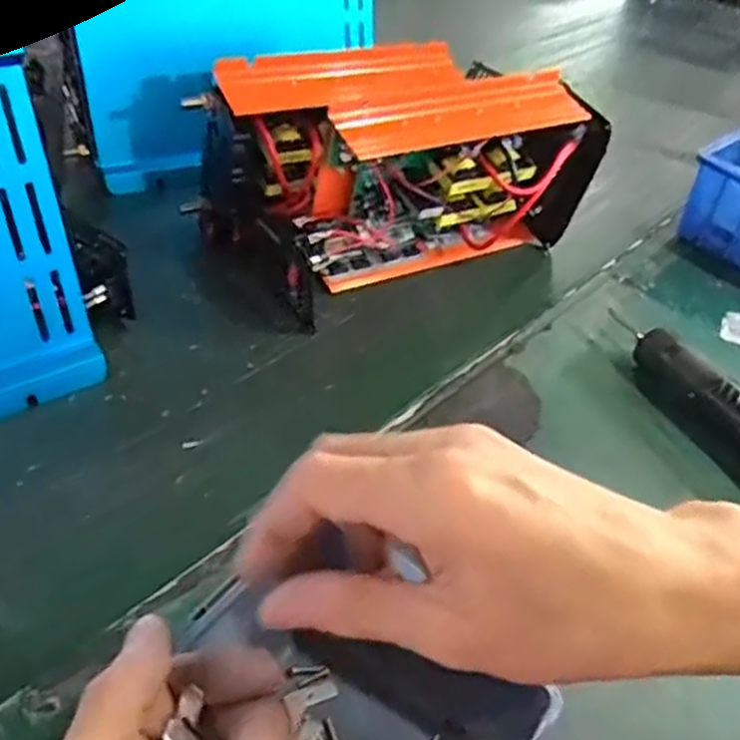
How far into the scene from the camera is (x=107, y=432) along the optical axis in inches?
18.46

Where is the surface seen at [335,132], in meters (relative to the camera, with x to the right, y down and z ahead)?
(-0.024, -0.164, 0.527)

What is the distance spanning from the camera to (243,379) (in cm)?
51.8

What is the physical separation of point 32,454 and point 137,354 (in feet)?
0.320

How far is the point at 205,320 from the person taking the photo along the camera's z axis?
0.553 meters

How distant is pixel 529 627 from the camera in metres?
0.210

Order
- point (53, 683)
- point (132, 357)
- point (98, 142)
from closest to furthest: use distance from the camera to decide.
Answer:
1. point (53, 683)
2. point (132, 357)
3. point (98, 142)

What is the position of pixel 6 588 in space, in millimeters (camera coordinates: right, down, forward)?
(-183, 110, 384)

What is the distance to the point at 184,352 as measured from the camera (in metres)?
0.528

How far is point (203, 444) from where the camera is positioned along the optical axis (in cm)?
47.4

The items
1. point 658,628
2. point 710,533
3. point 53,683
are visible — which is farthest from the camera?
point 53,683

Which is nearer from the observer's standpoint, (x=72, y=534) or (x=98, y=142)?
(x=72, y=534)

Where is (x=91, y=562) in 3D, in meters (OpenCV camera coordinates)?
(-0.146, 0.101, 0.400)

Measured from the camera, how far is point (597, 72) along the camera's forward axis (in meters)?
1.009

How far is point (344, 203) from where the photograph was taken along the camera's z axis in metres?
0.580

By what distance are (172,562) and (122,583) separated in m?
0.027

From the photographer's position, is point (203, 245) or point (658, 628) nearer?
point (658, 628)

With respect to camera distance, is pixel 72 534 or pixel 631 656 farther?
pixel 72 534

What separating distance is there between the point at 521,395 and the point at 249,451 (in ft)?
0.612

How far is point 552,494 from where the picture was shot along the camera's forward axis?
222 millimetres

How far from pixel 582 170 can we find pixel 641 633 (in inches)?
19.09

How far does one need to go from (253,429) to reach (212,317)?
107 millimetres

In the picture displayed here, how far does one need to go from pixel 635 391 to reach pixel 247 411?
26.9cm
